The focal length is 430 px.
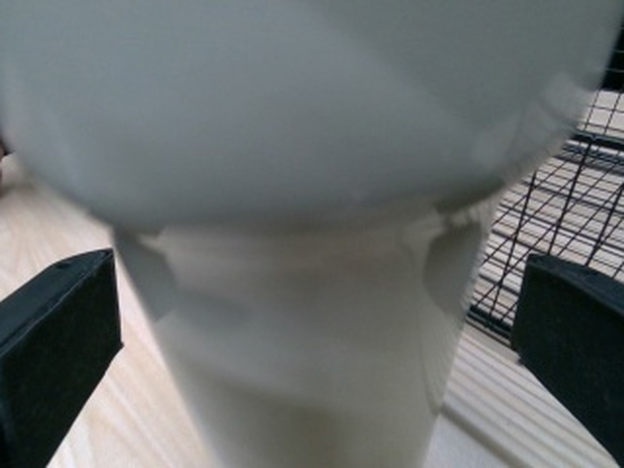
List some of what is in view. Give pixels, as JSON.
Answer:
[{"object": "tumbler", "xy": [299, 293]}]

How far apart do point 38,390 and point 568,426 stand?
0.190 m

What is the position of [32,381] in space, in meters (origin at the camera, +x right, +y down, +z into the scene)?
(-0.043, 0.023, 0.061)

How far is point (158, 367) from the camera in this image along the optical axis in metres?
0.200

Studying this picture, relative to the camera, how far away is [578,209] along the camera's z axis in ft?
0.957

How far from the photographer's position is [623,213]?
28.4cm

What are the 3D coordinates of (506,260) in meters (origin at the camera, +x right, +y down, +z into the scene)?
(0.110, 0.015, 0.254)

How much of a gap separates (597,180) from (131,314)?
0.324 meters

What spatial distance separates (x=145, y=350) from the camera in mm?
209

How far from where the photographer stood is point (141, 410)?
182mm

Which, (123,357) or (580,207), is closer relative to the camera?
(123,357)

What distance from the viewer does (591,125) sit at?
39.7 cm

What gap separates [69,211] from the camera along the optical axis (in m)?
0.319

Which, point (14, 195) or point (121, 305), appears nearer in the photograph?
point (121, 305)

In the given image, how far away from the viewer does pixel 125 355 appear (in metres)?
0.206

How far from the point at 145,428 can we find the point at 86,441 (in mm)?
25

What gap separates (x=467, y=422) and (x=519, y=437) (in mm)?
19

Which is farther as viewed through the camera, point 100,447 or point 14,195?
point 14,195
